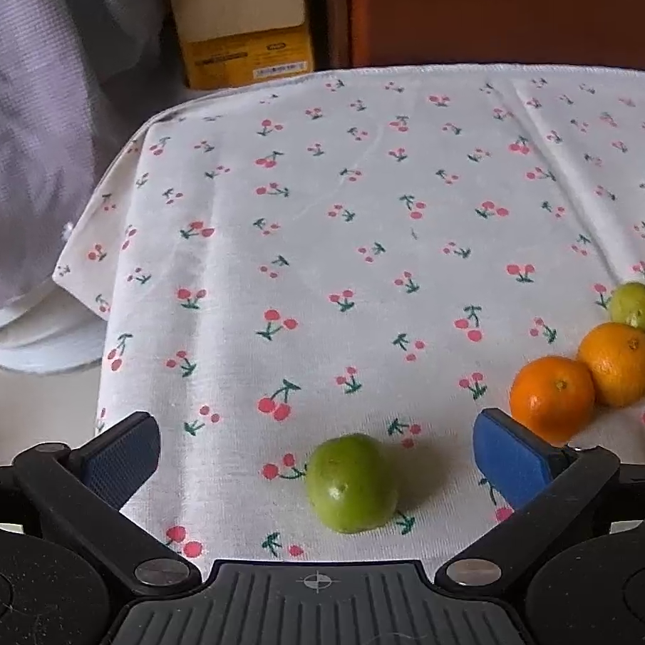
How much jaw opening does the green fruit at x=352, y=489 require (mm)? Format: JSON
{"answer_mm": 28}
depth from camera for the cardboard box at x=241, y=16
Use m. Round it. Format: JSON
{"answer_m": 0.45}
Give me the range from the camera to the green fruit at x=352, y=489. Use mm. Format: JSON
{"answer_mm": 155}
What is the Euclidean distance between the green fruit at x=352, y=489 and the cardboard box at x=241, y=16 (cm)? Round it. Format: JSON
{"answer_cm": 44}
